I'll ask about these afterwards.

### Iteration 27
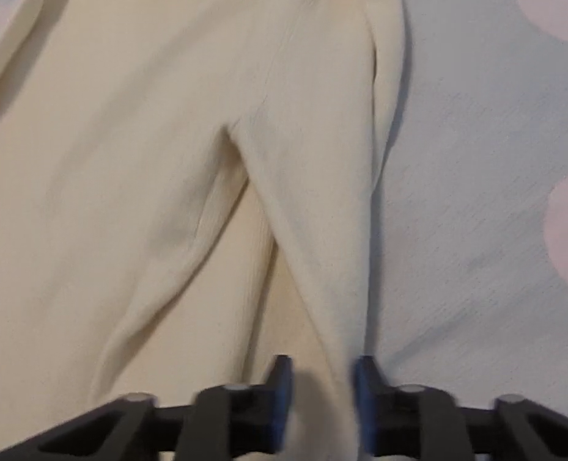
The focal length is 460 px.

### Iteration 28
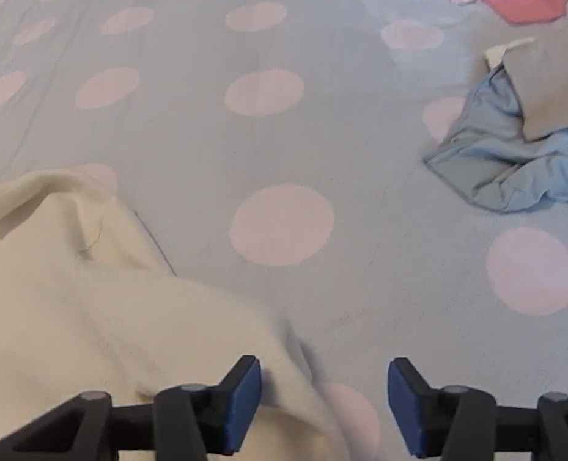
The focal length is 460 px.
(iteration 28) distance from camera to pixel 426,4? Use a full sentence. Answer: The photo places pixel 426,4 at a depth of 19.9 inches.
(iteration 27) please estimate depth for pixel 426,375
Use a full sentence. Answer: Pixel 426,375 lies at roughly 7.0 inches from the camera.
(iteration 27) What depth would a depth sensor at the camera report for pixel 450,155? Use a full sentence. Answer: Pixel 450,155 sits 8.1 inches from the camera.
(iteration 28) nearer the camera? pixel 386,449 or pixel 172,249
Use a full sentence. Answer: For pixel 386,449 versus pixel 172,249, closer to the camera is pixel 386,449.
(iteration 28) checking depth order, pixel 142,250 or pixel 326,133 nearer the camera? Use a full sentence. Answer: From the camera's viewpoint, the closer of pixel 142,250 and pixel 326,133 is pixel 142,250.
